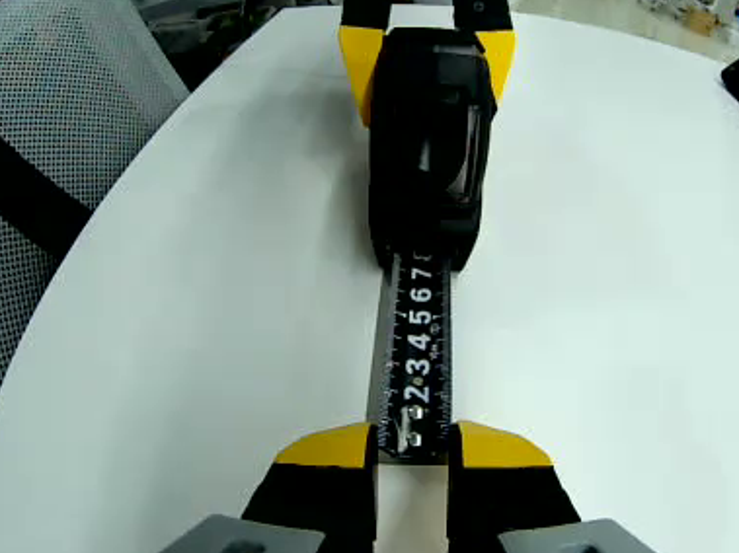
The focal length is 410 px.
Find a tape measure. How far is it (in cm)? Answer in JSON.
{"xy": [416, 396], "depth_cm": 12.5}
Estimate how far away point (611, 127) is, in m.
0.27
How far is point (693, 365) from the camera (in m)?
0.15
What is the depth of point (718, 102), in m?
0.34
